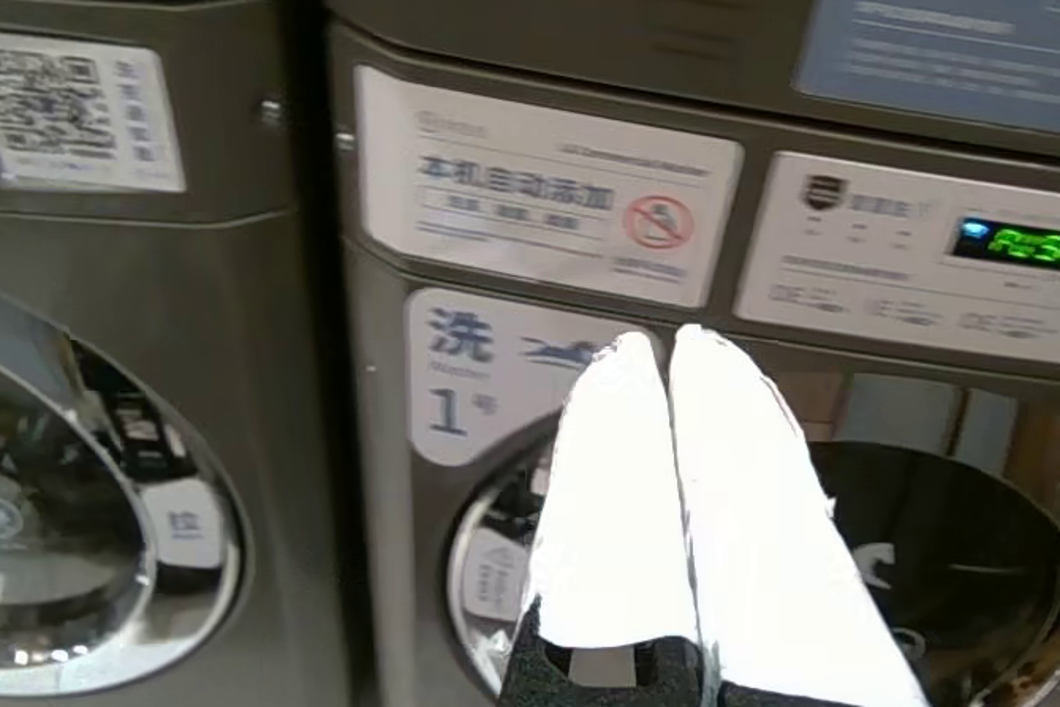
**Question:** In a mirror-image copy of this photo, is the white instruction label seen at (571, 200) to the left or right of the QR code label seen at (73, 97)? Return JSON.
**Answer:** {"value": "left"}

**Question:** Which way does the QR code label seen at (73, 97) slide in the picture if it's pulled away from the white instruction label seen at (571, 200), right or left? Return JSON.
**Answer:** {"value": "left"}

